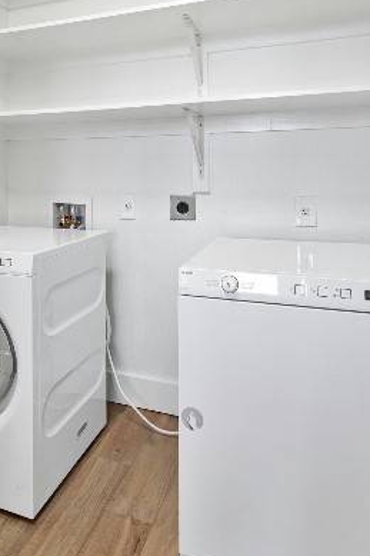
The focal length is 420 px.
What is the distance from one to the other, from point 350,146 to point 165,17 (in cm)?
81

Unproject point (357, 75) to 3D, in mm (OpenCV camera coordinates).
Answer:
(621, -738, 1477)

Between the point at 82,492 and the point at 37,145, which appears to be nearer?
the point at 82,492

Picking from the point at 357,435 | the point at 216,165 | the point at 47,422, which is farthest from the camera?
the point at 216,165

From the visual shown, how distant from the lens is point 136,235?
1829 mm

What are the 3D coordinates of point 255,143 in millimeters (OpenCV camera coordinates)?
(269, -532, 1611)

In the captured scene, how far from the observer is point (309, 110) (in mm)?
1523

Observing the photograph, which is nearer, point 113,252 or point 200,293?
point 200,293

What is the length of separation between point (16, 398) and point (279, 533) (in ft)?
2.43

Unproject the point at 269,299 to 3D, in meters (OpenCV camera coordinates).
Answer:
(0.19, 0.03, 1.04)

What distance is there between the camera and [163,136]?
1693 mm

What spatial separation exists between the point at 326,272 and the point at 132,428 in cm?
116

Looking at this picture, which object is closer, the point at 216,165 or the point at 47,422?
the point at 47,422

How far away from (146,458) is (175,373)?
342mm

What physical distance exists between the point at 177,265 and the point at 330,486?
0.94 meters

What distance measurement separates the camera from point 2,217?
6.43ft

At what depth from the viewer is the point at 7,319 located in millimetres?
1247

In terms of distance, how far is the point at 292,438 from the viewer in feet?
3.62

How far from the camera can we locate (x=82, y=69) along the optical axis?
1.73 metres

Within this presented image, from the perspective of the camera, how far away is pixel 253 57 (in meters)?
1.54

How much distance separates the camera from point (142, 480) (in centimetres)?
160

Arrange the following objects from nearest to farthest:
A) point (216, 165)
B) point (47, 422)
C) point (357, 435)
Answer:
point (357, 435) < point (47, 422) < point (216, 165)

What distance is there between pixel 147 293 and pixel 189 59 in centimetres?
100
